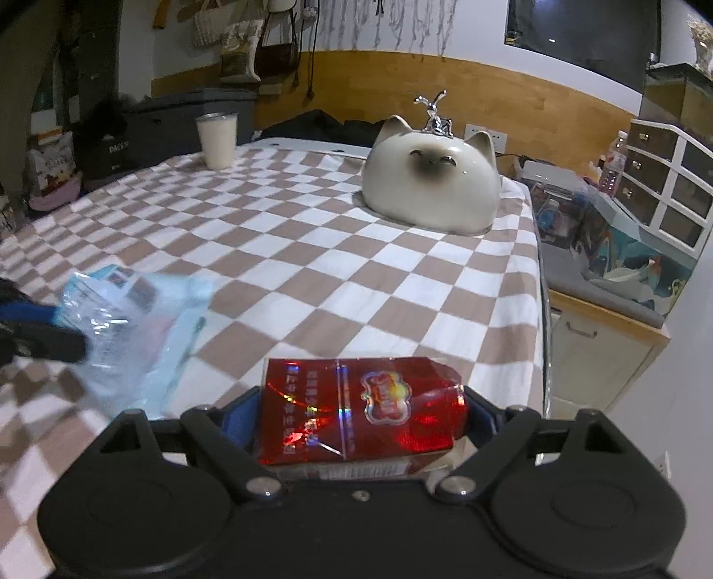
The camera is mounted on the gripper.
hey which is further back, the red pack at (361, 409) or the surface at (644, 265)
surface at (644, 265)
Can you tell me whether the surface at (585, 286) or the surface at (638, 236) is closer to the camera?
surface at (638, 236)
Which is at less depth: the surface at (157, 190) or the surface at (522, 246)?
surface at (522, 246)
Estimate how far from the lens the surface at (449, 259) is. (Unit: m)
0.306
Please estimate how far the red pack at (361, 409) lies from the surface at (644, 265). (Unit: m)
0.924
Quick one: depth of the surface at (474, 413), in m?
0.112
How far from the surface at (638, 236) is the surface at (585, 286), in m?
0.209
